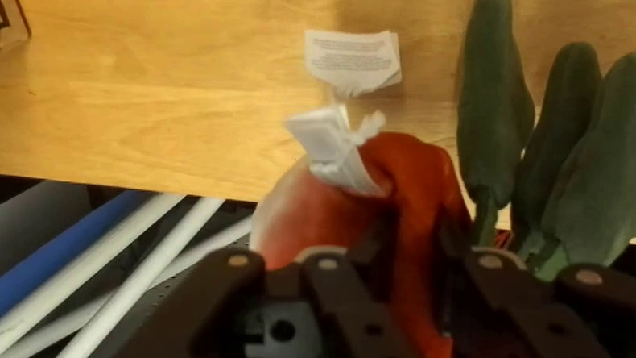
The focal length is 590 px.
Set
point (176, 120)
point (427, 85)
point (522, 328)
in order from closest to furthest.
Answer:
point (522, 328)
point (427, 85)
point (176, 120)

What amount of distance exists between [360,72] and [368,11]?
1.13 inches

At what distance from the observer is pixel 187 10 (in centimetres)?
29.0

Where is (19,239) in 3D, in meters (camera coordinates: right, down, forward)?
(-0.636, 0.128, 1.244)

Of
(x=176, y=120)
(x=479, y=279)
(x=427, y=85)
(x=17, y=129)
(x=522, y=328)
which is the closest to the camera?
(x=522, y=328)

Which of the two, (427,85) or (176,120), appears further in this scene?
(176,120)

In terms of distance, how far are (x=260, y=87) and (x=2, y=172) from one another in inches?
8.31

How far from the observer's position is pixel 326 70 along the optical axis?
0.935 ft

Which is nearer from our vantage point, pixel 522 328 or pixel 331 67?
pixel 522 328

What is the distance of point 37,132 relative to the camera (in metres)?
0.364

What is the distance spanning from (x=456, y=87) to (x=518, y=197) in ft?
0.333

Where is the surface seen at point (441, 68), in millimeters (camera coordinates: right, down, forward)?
(57, -51, 272)

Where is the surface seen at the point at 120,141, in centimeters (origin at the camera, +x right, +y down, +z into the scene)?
(-11.8, -2.2, 34.9)

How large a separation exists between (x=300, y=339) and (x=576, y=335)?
45 millimetres

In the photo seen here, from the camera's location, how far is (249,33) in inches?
11.33

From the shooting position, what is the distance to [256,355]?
12.0cm

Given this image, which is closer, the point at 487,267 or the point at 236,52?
the point at 487,267

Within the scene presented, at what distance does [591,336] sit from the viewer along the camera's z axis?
0.098 meters

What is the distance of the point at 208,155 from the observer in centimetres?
33.7

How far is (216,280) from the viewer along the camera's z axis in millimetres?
120

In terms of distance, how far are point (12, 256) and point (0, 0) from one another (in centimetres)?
107.8

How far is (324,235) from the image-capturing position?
170mm

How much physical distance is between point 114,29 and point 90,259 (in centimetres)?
54.1
